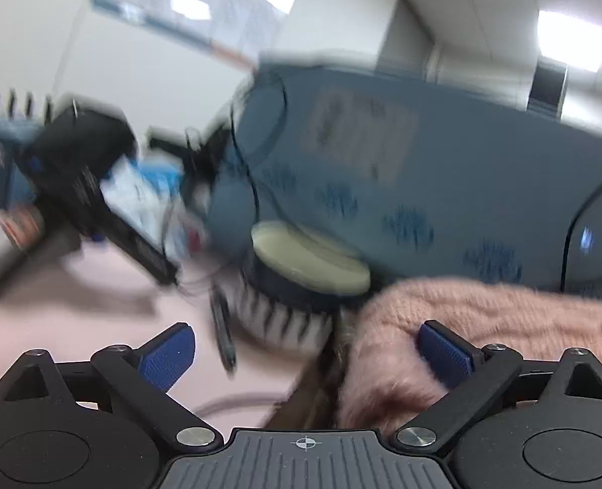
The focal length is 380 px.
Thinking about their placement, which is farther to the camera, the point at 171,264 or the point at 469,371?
the point at 171,264

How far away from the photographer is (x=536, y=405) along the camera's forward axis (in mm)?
62

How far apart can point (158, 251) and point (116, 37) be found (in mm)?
1707

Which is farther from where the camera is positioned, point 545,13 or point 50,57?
point 545,13

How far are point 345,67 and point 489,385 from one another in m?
0.375

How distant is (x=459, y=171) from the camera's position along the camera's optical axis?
297 mm

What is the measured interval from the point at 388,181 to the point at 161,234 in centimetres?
26.4

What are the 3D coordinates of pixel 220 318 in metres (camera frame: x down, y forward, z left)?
(0.067, 0.330, 0.073)

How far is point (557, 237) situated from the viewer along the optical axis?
240 millimetres

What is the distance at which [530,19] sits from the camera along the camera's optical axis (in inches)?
90.29

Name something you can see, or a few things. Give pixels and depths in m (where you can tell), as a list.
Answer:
- fuzzy pink knit sweater [508,321]
- round brush [301,285]: 0.295 m
- pink table [4,326]: 0.200 m

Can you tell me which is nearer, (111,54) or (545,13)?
(111,54)

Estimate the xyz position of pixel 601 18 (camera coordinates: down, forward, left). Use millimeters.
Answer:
(-1606, 1673, -2158)

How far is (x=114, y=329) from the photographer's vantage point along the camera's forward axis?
26.3 cm

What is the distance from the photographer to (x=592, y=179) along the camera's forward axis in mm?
221

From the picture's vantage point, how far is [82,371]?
8.3 centimetres

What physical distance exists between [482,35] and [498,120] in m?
3.750

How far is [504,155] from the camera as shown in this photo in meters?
0.272
